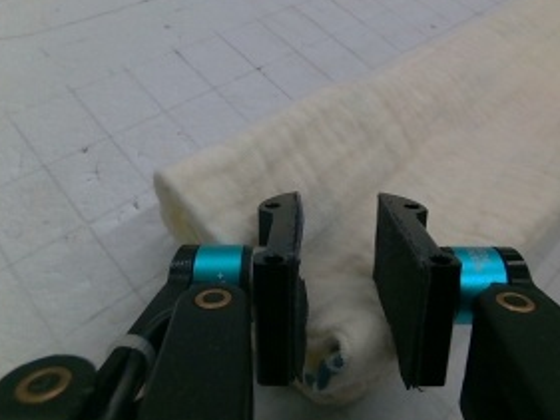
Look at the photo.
How far away from the viewer does pixel (230, 174) sit? No need to be exact. Don't use digits.
Eleven centimetres.

What is the distance between the camera and pixel (295, 385)? No need to be exact. Don't use digits.
Ten centimetres.

Estimate how far from the lens pixel (479, 106) is. No need to be exact. Don't use digits.
Fifteen centimetres.

